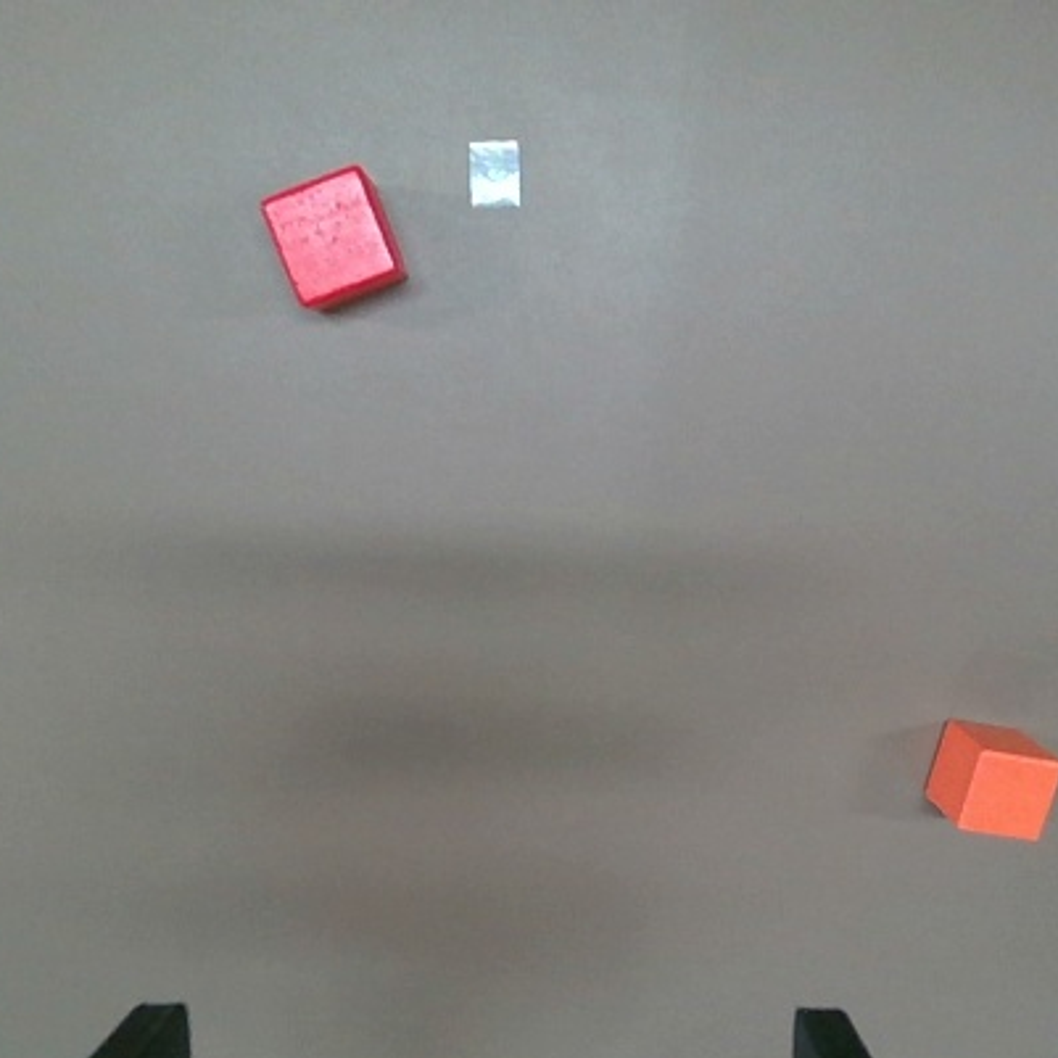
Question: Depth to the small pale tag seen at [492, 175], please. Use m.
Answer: About 0.504m

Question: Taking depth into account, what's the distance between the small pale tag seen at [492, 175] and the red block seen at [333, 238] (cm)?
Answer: About 9.4cm

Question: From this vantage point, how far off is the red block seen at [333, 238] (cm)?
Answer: About 46.2cm

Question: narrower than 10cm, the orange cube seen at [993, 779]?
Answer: Yes

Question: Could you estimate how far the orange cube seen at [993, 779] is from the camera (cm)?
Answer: About 56.1cm

